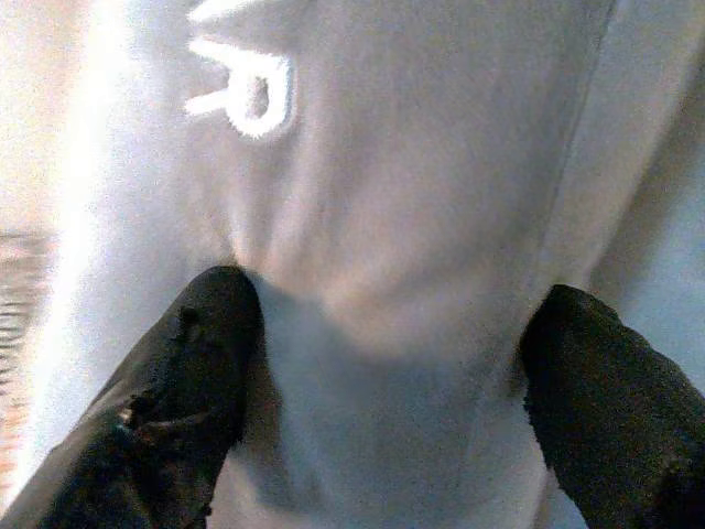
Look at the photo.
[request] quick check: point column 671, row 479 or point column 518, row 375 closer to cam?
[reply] Point column 671, row 479
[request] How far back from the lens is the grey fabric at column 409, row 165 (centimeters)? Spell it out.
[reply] Seven centimetres
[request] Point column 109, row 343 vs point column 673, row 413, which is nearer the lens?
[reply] Point column 673, row 413
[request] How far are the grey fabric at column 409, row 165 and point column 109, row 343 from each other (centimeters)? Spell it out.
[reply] Eight centimetres
